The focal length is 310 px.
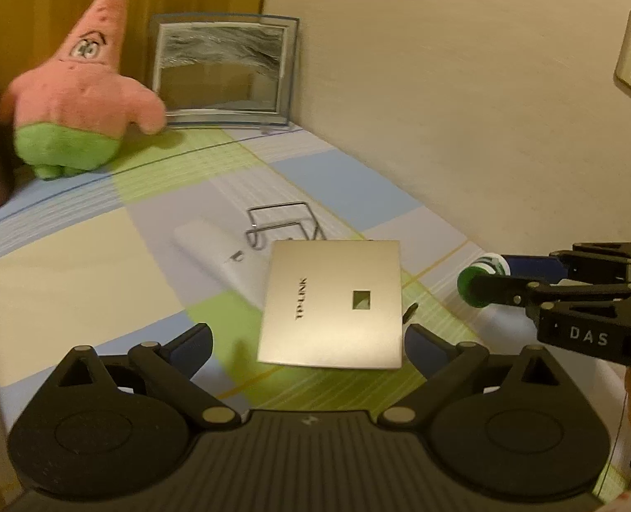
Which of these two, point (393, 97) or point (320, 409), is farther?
point (393, 97)

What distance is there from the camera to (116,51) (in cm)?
25.7

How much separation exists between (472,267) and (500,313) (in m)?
0.108

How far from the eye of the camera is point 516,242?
28.9 cm

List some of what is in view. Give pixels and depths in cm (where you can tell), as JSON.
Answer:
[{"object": "wire stand", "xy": [283, 225]}, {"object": "bottle", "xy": [483, 275], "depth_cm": 17.6}, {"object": "gold TP-LINK box", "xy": [334, 306], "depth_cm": 18.9}]

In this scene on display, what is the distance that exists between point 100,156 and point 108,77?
3.72 inches

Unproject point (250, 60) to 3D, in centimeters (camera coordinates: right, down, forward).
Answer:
(-9.0, -27.5, 36.5)

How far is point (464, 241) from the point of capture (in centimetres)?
32.0

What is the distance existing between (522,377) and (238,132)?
43.5 cm

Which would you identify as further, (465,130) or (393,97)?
(393,97)

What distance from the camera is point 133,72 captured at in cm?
32.8

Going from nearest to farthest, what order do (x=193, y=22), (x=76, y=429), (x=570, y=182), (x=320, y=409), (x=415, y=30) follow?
(x=76, y=429)
(x=320, y=409)
(x=570, y=182)
(x=415, y=30)
(x=193, y=22)

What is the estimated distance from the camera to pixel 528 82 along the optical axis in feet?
0.687

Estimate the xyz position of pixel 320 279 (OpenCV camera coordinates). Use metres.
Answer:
(0.003, 0.015, 0.199)

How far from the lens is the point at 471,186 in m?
0.307

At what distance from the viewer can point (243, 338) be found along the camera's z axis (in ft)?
0.644

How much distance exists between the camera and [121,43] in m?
0.260

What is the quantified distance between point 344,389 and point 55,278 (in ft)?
0.795
